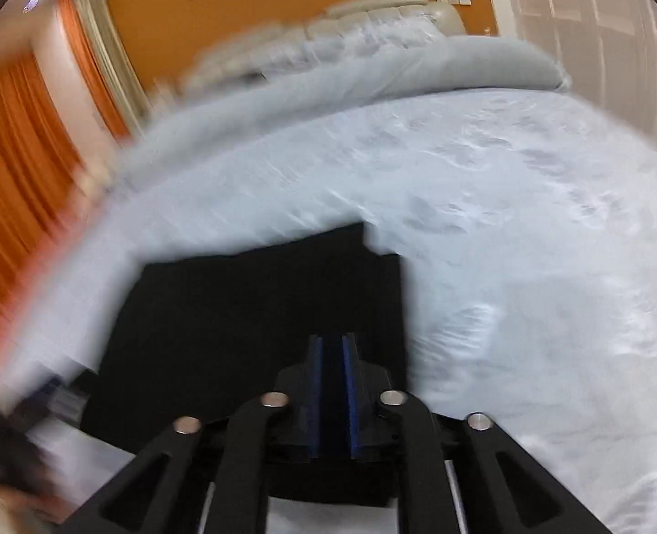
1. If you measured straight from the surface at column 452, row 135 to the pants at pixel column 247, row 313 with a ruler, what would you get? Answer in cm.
40.5 cm
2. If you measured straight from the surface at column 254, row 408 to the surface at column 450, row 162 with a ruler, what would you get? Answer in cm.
36.7 cm
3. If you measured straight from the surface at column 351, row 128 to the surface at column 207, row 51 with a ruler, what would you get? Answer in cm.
182.3 cm
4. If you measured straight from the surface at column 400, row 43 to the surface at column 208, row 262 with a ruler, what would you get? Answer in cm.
120.2 cm
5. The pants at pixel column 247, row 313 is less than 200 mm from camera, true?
No
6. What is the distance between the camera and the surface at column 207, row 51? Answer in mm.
1474 mm
